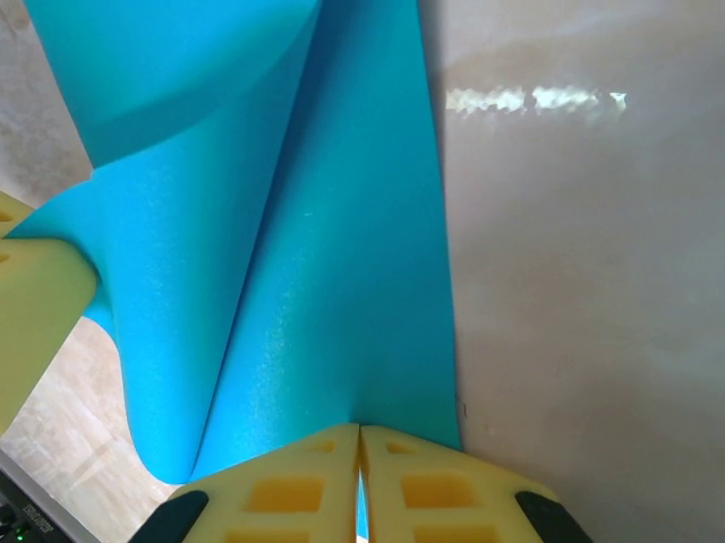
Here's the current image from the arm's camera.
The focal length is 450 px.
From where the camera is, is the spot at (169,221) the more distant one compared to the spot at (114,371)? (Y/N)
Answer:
N.
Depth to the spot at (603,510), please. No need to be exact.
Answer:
About 3 in.
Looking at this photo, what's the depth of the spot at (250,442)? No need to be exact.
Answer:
About 4 in.
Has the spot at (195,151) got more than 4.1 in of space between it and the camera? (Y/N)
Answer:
N.
